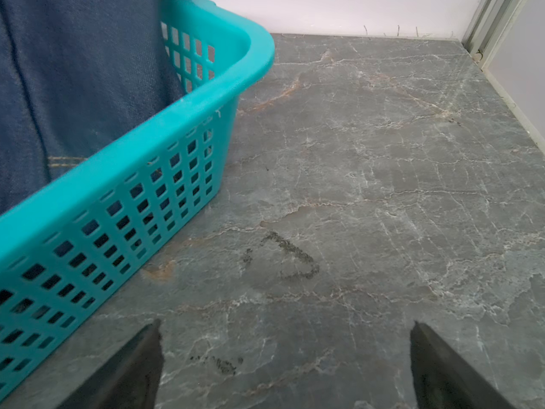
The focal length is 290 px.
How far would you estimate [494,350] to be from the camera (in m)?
0.160

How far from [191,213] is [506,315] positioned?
201 millimetres

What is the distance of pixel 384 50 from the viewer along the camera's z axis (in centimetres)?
33.7

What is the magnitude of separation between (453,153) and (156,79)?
23.9cm

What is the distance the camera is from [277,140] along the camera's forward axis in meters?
0.247

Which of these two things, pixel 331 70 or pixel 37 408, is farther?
pixel 331 70

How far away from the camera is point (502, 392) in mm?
150

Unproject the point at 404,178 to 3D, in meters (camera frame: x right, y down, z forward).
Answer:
(0.106, -0.020, 0.226)

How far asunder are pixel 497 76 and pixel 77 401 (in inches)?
18.10

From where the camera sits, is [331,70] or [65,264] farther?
[331,70]

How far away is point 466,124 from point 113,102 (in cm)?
29.4

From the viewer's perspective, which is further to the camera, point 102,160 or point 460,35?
point 460,35

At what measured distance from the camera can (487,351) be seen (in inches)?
6.29

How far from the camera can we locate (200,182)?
176 millimetres

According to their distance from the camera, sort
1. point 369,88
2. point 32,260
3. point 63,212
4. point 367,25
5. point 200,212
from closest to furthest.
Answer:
1. point 63,212
2. point 32,260
3. point 200,212
4. point 369,88
5. point 367,25

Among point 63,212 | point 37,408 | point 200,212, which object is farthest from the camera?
point 200,212

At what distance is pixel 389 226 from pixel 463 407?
0.461 ft

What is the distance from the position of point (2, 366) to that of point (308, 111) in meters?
0.251

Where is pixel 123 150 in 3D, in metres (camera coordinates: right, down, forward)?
(-0.049, -0.017, 0.096)

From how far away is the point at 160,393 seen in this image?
15.2cm

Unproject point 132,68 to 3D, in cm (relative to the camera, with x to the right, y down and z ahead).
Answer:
(-7.4, -6.8, 14.8)

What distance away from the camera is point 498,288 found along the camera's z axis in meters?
0.178

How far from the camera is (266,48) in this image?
0.133 m
